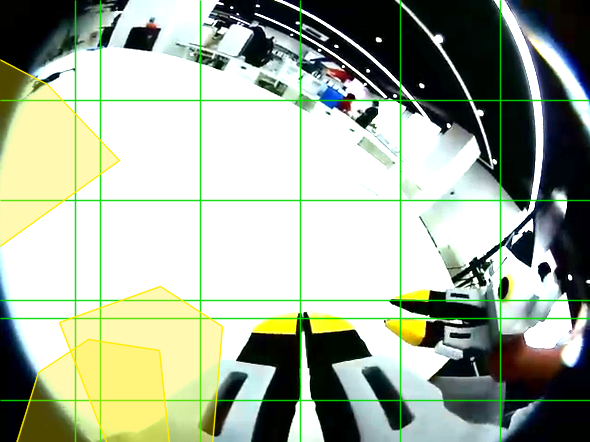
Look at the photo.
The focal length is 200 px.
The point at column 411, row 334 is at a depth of 144 mm.
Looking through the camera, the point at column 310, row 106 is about 2015 mm away.
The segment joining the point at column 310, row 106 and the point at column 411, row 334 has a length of 2383 mm.
